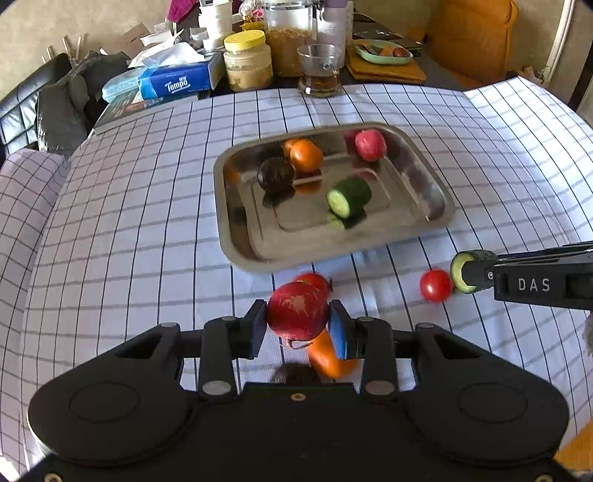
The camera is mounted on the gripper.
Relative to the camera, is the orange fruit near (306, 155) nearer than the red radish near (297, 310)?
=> no
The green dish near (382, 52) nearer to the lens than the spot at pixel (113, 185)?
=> no
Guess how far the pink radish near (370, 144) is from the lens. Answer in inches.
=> Roughly 12.9 in.
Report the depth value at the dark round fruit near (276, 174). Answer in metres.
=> That's 0.311 m.
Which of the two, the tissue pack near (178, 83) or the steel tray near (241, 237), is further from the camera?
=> The tissue pack is more distant.
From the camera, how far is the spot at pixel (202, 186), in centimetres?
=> I'd estimate 34.1 cm.
